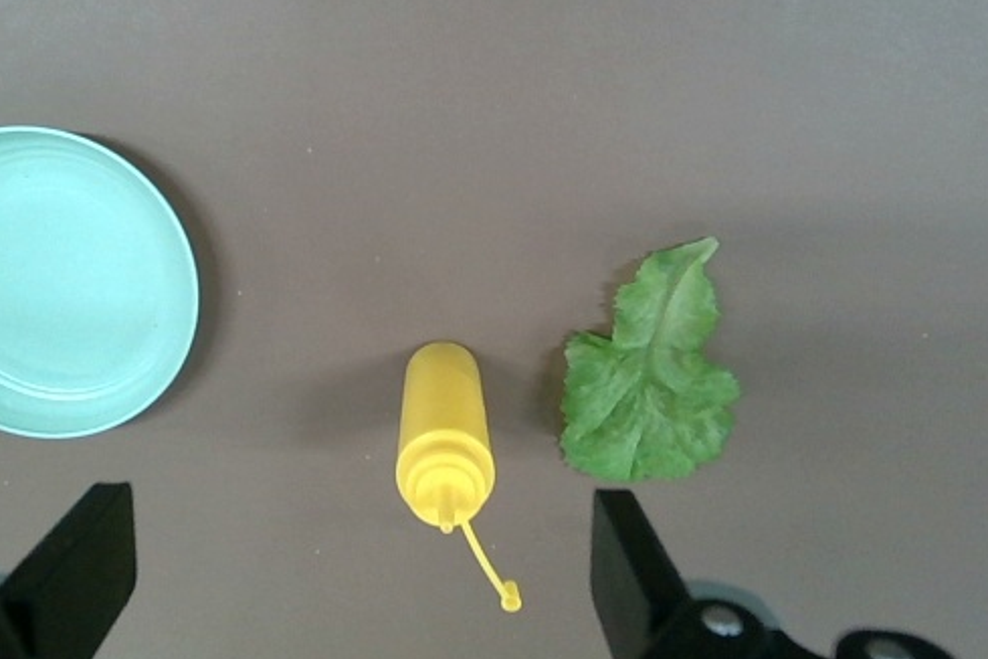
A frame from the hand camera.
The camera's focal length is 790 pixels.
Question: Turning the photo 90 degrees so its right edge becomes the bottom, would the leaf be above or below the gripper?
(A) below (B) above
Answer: A

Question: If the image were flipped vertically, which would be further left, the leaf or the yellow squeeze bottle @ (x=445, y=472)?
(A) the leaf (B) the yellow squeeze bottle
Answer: B

